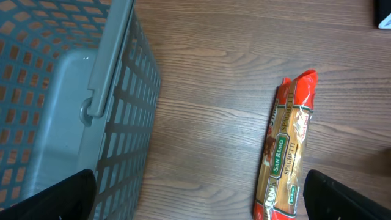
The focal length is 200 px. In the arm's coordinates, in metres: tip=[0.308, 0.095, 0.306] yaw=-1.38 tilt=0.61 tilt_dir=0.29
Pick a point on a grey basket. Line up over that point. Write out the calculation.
Grey basket: pixel (73, 104)
Where the gripper would land: (207, 150)
Error right in the image ≈ -0.296 m
Error up in the image ≈ 0.096 m
Image right, in the arm's axes = (cos(yaw), sin(yaw)) = (cos(-1.38), sin(-1.38)) = (0.190, -0.982)
Image up, in the arm's axes = (-sin(yaw), cos(yaw)) = (0.982, 0.190)
Move = error right × image right + error up × image up = -0.296 × (0.190, -0.982) + 0.096 × (0.982, 0.190) = (0.038, 0.309) m
New position = tip + move = (0.308, 0.095) + (0.038, 0.309) = (0.346, 0.404) m
Length of the move = √(0.038² + 0.309²) = 0.311 m
Lined up already (within 0.02 m)? 0.311 ≥ 0.02, so no
